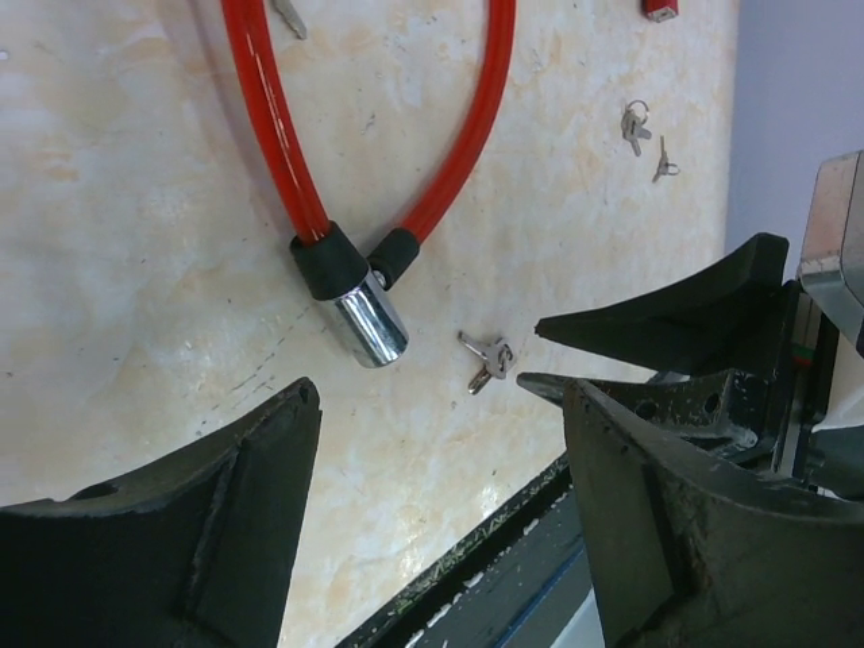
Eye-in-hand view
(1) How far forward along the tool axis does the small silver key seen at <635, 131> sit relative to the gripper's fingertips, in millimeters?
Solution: approx. 299 millimeters
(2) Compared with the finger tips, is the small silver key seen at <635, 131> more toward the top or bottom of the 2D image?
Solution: top
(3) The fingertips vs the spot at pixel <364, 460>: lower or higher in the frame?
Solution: higher
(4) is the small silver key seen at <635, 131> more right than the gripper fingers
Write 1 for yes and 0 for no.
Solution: 1
